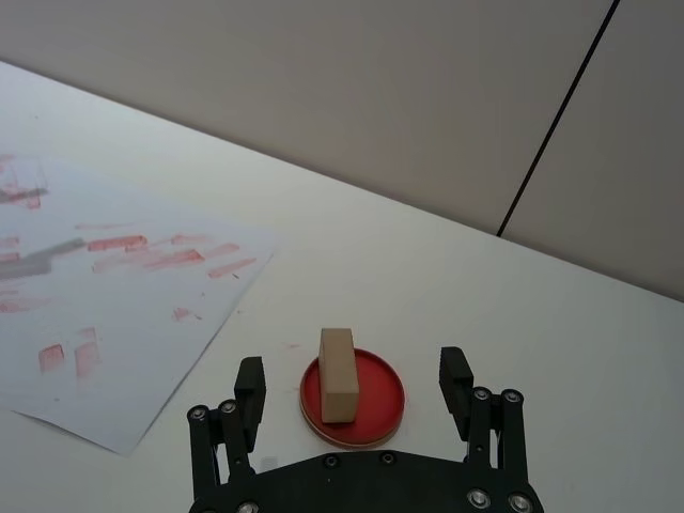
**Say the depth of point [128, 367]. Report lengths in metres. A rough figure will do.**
Roughly 0.27 meters

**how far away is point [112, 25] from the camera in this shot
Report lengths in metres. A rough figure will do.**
Roughly 0.48 meters

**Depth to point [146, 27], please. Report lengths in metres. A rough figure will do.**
Roughly 0.47 meters

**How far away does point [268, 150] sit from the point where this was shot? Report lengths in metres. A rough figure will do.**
Roughly 0.50 meters

